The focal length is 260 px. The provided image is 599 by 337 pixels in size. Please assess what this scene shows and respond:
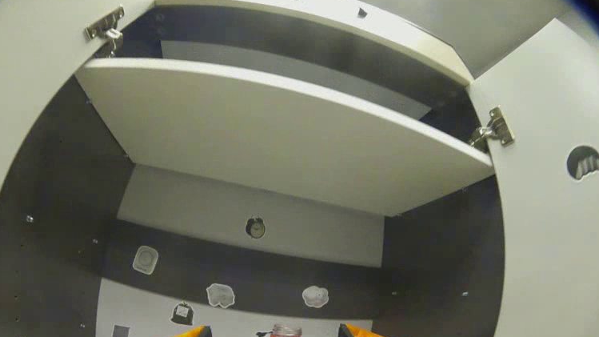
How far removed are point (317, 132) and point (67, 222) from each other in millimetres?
318

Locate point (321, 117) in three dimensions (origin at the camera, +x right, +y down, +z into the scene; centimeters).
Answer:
(2.1, -5.5, 23.5)

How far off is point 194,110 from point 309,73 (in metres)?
0.199

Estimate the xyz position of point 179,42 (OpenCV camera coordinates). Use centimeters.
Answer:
(-17.1, -22.7, 31.4)

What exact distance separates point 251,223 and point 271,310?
16.7cm

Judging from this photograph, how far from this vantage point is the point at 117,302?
27.9cm

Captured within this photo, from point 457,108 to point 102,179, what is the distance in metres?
0.535

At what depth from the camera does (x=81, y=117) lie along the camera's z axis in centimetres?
20.8

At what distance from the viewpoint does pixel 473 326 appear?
0.182 m

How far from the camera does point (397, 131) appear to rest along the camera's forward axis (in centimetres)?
23.4

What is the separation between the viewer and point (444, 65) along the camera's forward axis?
298 mm

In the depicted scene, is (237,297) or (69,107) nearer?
(69,107)

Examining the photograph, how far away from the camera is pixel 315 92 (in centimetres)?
21.1

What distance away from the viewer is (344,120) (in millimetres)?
235

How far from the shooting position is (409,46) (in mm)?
291

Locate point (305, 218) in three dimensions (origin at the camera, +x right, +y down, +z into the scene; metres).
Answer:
(0.010, 0.095, 0.426)

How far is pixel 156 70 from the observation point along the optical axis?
18.7 cm

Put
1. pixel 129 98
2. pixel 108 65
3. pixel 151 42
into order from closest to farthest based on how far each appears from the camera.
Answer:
pixel 108 65 → pixel 129 98 → pixel 151 42

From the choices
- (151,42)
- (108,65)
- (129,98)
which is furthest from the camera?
(151,42)

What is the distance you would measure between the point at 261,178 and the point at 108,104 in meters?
0.241

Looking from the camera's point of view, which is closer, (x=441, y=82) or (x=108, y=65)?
(x=108, y=65)

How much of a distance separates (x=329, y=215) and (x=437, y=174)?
8.36 inches

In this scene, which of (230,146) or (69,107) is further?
(230,146)
